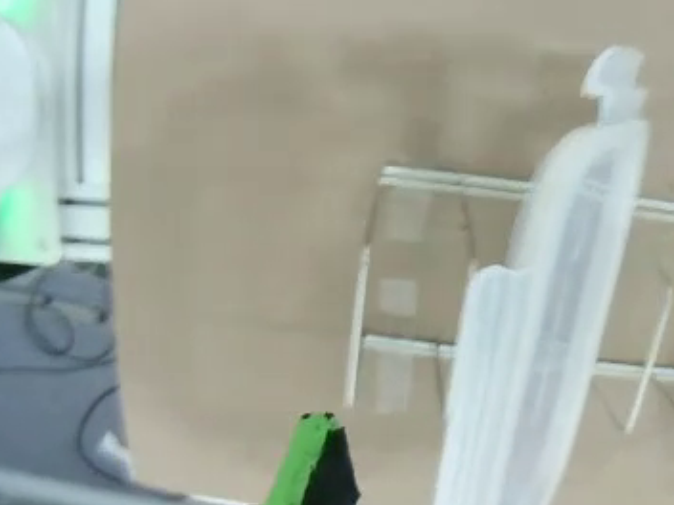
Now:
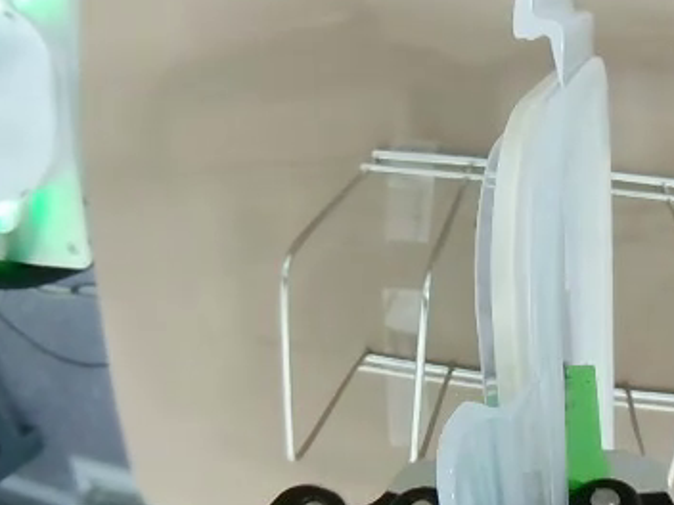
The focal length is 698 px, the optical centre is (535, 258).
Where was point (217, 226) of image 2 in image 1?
[237, 226]
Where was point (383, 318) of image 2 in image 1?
[380, 304]
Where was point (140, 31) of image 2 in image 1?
[176, 52]
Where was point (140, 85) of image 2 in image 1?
[173, 100]
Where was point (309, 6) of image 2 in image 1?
[335, 45]
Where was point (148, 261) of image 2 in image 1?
[167, 256]
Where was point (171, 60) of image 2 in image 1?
[205, 80]
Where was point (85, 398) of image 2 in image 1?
out of view
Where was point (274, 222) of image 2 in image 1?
[291, 223]
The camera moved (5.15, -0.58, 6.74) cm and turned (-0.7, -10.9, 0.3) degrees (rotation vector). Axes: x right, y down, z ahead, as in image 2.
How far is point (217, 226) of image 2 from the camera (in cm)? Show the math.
Same point in image 1: (237, 226)
Lens distortion: too large to triangulate
Depth ≈ 27.2 cm
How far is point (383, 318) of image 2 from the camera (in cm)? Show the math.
Same point in image 1: (380, 304)
Lens distortion: small
With the camera's turn undone = (380, 304) rotated by (0.7, 10.9, -0.3) degrees = (516, 295)
Disparity in x = 516 - 383 = 133 px
Pixels from centre = 516 - 535 = -19 px
Depth = (focal length · move right - pixels from centre · move ahead) / disparity = (698 · 5.15 - (-19) · 6.74) / 133 = (3594.7 - (-128.06)) / 133 = 3722.76 / 133 = 28.0 cm
